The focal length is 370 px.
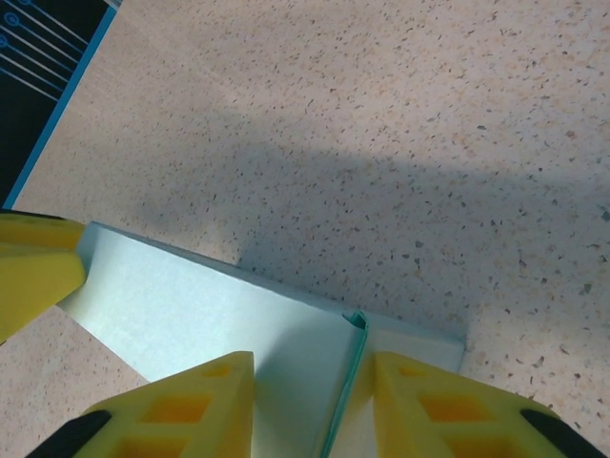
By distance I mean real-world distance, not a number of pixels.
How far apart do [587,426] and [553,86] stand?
151 mm

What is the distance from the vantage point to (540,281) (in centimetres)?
15.8

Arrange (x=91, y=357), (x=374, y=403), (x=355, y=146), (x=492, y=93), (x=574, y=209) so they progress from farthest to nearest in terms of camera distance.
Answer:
(x=91, y=357) → (x=355, y=146) → (x=492, y=93) → (x=574, y=209) → (x=374, y=403)

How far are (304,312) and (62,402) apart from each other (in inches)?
13.20

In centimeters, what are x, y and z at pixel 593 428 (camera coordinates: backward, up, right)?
(-13.5, -7.1, 10.4)

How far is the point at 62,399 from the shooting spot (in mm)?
322

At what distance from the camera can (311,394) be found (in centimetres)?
8.5

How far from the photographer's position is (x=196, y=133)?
1.121ft

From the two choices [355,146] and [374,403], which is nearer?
[374,403]

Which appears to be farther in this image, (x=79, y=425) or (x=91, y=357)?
(x=91, y=357)

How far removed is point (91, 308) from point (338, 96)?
199mm

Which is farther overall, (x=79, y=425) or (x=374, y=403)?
(x=374, y=403)

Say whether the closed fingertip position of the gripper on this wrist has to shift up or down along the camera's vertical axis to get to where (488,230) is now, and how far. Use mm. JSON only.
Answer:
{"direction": "up", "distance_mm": 36}

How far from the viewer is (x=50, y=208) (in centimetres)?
47.4

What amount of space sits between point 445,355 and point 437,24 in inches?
7.96

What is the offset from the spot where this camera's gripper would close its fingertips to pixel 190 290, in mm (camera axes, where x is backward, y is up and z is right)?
(-29, 16, -39)

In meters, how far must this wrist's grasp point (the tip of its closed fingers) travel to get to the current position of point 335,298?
0.117

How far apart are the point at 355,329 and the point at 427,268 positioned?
0.113m

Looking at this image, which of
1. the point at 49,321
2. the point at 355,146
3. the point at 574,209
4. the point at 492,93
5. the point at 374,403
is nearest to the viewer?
the point at 374,403

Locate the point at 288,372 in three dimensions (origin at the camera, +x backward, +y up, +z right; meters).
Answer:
(-0.091, -0.034, -0.004)

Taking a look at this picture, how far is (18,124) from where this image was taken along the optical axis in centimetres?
59.8

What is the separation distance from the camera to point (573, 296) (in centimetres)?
15.0

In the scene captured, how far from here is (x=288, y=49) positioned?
308mm

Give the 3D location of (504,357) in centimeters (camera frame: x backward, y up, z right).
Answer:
(-15.7, -5.3, 8.4)

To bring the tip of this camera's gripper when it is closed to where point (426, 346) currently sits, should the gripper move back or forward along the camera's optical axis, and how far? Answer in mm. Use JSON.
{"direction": "forward", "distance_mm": 29}

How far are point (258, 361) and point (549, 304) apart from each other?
0.127 m

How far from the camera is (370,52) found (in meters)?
0.256
